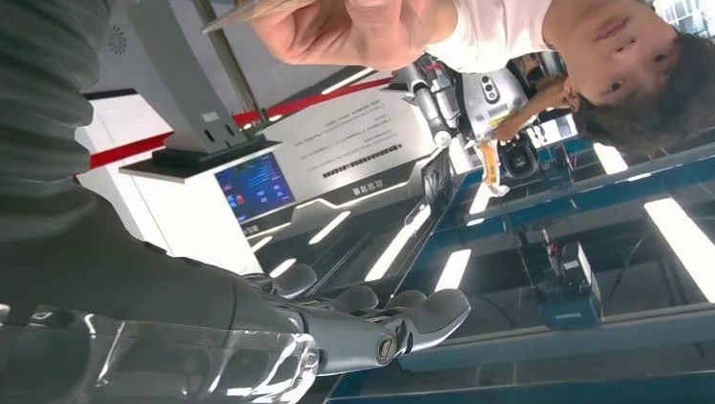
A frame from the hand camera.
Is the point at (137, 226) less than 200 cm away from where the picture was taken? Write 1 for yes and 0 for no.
0
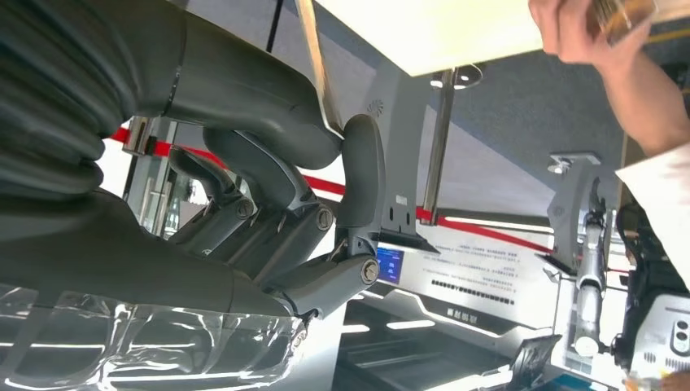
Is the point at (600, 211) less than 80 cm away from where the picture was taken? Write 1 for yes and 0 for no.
0
